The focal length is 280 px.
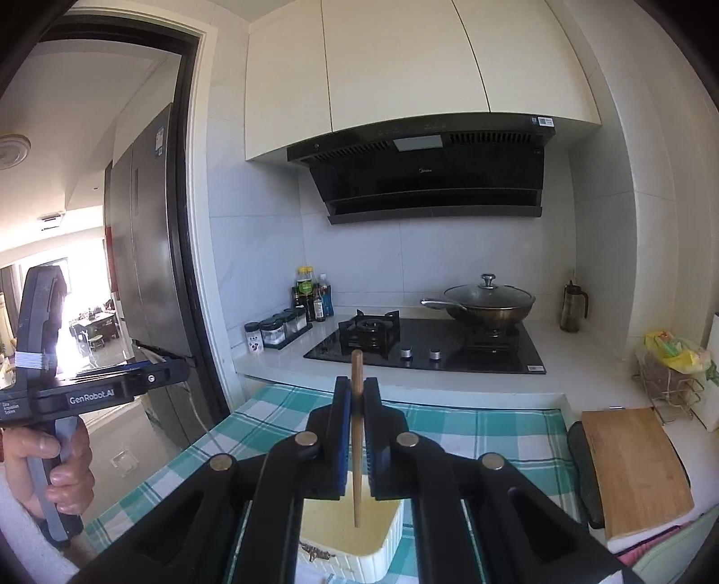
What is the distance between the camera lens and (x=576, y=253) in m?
0.839

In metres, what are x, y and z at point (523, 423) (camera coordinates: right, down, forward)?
(0.388, 0.260, 0.513)

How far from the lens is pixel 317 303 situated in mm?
1237

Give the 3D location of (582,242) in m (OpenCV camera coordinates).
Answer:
(0.878, -0.262, 0.774)

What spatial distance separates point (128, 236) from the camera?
0.978 meters

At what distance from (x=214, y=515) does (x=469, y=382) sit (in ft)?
2.279

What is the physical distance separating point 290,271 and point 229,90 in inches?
33.57

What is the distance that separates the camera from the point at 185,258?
764 mm

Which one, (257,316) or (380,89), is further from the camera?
(257,316)

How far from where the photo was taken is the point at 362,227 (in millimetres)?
1189

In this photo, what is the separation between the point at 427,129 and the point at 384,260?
62.0 cm

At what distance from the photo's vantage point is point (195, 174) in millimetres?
687

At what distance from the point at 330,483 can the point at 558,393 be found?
2.249 feet

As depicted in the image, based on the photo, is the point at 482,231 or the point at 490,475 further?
the point at 482,231

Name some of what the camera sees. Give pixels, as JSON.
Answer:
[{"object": "wooden board", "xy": [638, 467]}, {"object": "wooden chopstick", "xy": [356, 440]}]

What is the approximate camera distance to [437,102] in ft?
1.982

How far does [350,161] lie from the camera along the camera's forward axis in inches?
35.89

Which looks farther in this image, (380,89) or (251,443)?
(380,89)
